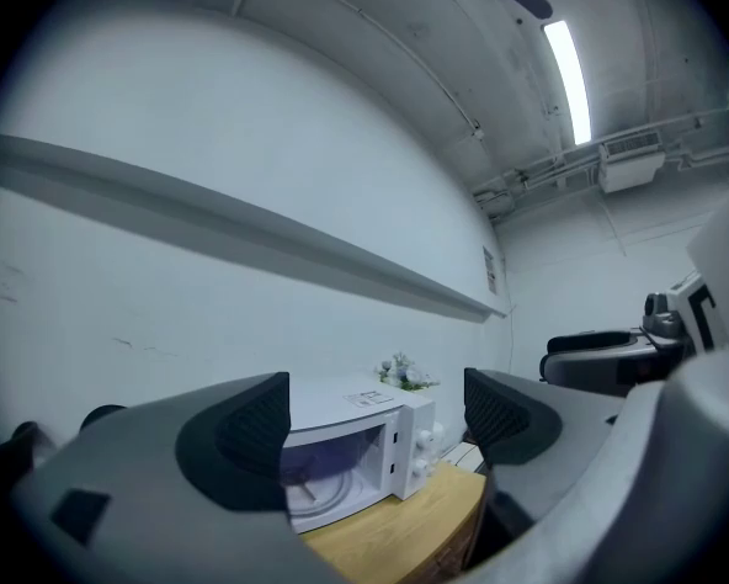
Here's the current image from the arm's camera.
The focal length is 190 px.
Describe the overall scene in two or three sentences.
A white microwave with its interior exposed sits on a light wooden surface against a pale wall, with a small bunch of white flowers and greenery behind it. Two grey gripper jaws with dark ridged pads frame the view, and part of another robotic-looking device is visible on the right. Pipes and a bright tube light run along the ceiling above.
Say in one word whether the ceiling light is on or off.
On
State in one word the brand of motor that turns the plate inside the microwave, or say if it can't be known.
Unknown
i need the depth for point (406, 345)
Roughly is fine.
Approx. 1.1 m.
